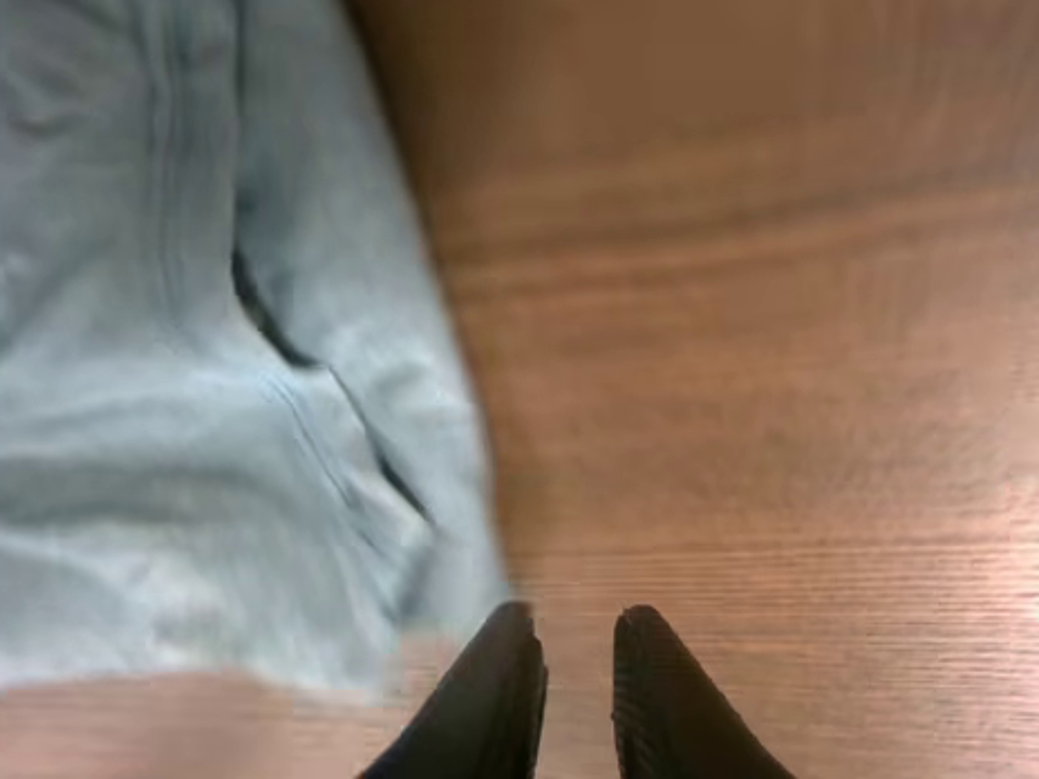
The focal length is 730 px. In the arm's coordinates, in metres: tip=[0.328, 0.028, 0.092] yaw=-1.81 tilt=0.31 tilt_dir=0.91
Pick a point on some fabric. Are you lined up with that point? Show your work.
Fabric: pixel (184, 500)
Where the gripper would land: (683, 401)
Error right in the picture ≈ -0.158 m
Error up in the picture ≈ -0.048 m
Picture right, in the arm's axes = (cos(yaw), sin(yaw)) = (cos(-1.81), sin(-1.81)) = (-0.237, -0.972)
Picture up, in the arm's axes = (-sin(yaw), cos(yaw)) = (0.972, -0.237)
Move = error right × picture right + error up × picture up = -0.158 × (-0.237, -0.972) + (-0.048) × (0.972, -0.237) = (-0.009, 0.165) m
Target = tip + move = (0.328, 0.028) + (-0.009, 0.165) = (0.319, 0.193) m
Length of the move = √((-0.009)² + 0.165²) = 0.165 m
Lined up (within 0.02 m)? 0.165 ≥ 0.02, so no
